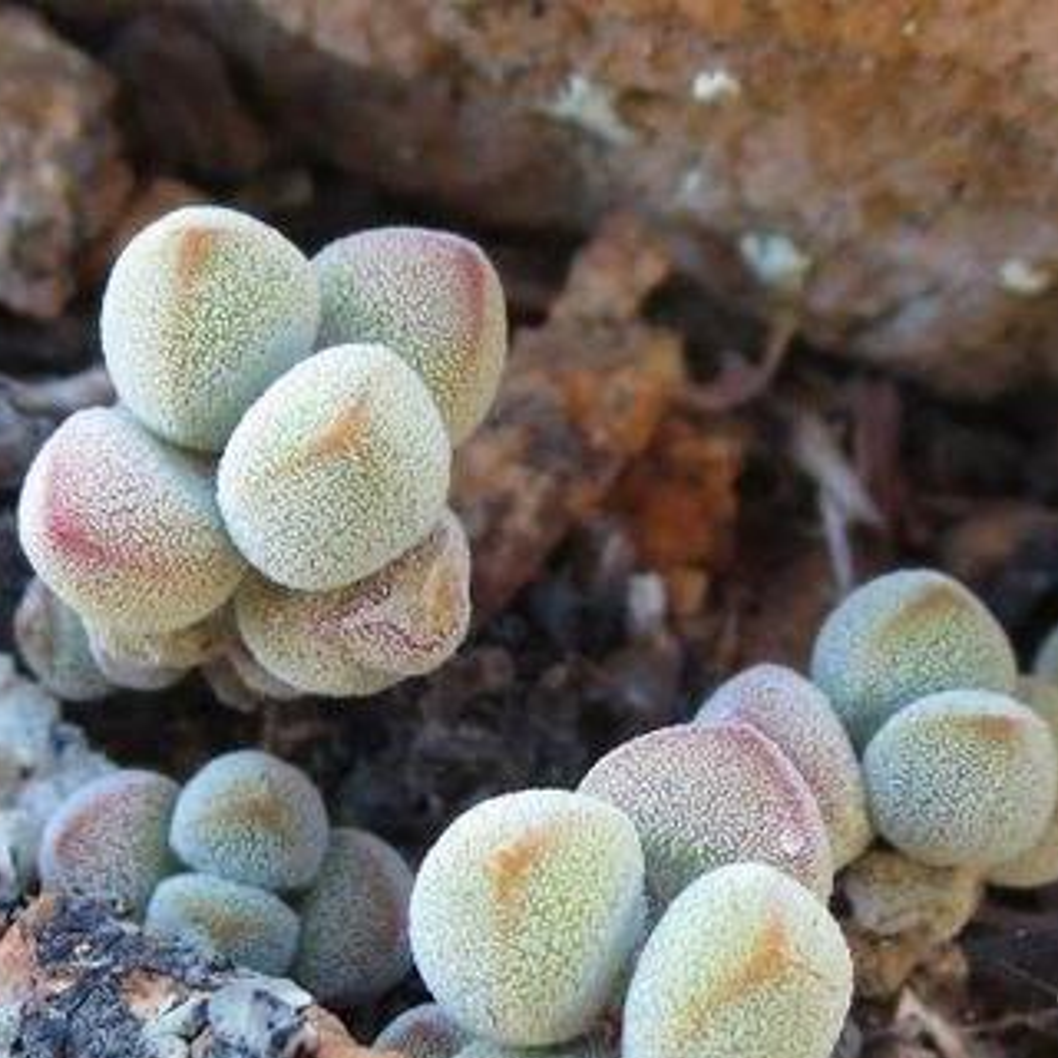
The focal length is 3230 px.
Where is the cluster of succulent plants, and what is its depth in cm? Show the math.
Pixel: (266, 464)
Edges: (94, 695), (431, 233)
Size in the image = √((431 - 94)² + (695 - 233)²) = 572 px
Physical size ≈ 2.4 cm
Depth = focal length · physical size / size in the image = 3230 · 2.4 / 572 = 13.6 cm
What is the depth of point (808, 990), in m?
0.125
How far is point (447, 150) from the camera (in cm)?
17.2
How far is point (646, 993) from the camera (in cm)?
12.5
